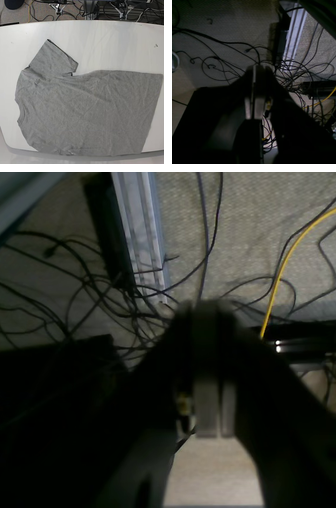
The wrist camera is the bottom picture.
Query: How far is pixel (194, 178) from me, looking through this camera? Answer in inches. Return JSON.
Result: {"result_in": 22.9}
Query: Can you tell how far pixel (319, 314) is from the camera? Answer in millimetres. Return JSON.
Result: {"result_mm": 743}
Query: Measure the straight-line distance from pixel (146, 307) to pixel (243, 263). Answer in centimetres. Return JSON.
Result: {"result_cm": 24.9}
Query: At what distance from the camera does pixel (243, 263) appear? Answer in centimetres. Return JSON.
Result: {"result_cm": 68.2}
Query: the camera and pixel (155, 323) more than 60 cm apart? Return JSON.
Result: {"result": true}
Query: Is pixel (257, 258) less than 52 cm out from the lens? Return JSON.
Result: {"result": false}
